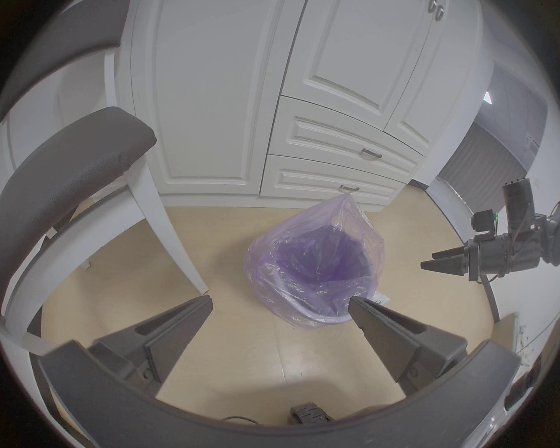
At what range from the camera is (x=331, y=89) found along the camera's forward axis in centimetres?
31.9

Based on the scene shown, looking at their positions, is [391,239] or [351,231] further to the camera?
[391,239]

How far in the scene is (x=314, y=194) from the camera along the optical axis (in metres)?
0.651

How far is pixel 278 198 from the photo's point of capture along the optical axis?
641 millimetres

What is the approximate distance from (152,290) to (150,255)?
0.124m

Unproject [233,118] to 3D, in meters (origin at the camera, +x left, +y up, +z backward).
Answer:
(0.127, 0.291, -0.353)

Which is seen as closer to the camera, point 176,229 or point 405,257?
point 176,229

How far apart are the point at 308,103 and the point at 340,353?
749 millimetres

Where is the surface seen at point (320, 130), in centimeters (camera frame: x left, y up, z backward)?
(-12.7, 29.7, -41.9)

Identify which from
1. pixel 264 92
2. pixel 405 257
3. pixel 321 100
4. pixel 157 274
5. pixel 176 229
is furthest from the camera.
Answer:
pixel 405 257

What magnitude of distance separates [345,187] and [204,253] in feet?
2.048

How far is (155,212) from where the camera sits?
142 millimetres

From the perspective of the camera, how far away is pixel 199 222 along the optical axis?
549 millimetres

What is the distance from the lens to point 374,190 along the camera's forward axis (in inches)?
27.02

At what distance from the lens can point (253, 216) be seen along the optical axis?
62.9 cm

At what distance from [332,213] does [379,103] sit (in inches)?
16.62

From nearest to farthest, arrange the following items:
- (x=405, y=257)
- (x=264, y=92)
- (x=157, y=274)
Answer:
(x=264, y=92), (x=157, y=274), (x=405, y=257)

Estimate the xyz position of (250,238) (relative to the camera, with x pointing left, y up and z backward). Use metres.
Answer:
(0.111, -0.054, -0.560)

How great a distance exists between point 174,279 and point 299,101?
63.8 centimetres

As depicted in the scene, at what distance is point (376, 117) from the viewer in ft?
1.289

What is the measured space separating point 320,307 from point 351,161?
53.5 cm

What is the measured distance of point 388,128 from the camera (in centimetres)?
42.5

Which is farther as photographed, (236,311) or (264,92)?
(236,311)
